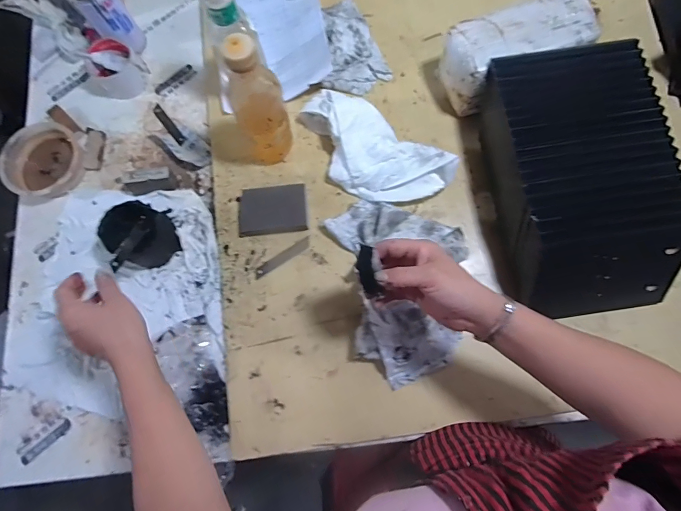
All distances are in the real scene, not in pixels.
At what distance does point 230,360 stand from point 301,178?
0.996ft

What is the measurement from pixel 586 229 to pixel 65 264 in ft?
2.498

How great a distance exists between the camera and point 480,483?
0.996 feet

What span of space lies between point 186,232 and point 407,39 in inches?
20.01

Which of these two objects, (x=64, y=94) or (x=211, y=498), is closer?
(x=211, y=498)

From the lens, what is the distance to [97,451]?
53.6 centimetres

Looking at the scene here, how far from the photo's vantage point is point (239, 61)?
411 mm

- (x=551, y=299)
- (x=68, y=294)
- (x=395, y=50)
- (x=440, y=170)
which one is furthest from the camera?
(x=395, y=50)

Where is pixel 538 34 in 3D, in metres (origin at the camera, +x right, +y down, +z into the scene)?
(0.285, -0.319, 0.534)

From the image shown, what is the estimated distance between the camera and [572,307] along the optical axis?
1.752ft

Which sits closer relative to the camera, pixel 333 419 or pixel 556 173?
pixel 556 173

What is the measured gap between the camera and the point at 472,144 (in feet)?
1.970

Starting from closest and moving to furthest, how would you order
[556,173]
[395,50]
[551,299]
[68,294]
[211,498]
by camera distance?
[211,498]
[68,294]
[556,173]
[551,299]
[395,50]

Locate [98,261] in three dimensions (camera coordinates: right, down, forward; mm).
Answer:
(-393, 9, 601)

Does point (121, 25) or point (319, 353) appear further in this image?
point (121, 25)

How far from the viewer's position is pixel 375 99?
2.078 ft

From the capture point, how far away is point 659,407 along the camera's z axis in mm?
319

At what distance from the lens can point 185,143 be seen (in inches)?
24.89

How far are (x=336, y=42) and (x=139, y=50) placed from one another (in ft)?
1.187

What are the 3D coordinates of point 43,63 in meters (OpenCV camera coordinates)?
(-0.547, -0.354, 0.681)

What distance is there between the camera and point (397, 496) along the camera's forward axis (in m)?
0.323

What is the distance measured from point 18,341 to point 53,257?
0.138 m

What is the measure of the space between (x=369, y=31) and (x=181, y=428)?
26.20 inches
